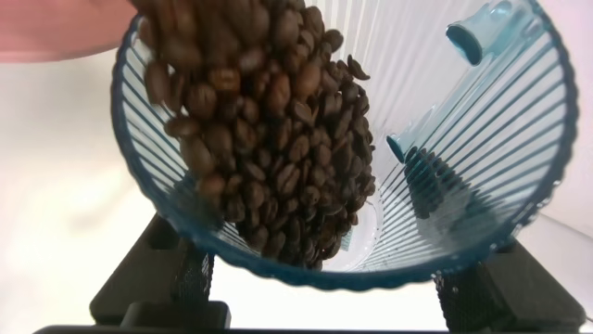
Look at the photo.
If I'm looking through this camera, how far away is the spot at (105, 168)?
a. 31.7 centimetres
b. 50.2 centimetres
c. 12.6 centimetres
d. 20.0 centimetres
d
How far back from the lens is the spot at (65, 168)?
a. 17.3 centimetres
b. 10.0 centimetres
a
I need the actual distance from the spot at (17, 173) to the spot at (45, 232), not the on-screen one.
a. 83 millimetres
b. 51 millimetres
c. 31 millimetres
b
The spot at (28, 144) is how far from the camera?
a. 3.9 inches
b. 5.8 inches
b
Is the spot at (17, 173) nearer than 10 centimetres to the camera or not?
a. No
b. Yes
a
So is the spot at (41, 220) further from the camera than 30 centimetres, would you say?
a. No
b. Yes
a
